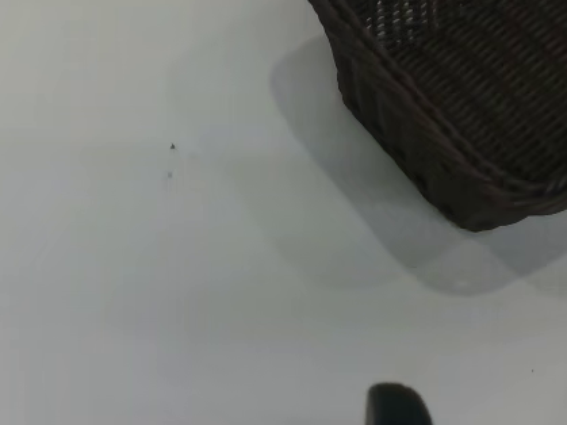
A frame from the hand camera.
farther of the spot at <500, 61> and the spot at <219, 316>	the spot at <500, 61>
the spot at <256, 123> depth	522 mm
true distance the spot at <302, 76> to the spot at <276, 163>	69 mm
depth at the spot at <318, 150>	512 mm
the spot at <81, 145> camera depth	510 mm
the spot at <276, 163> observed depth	507 mm
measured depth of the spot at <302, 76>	541 mm
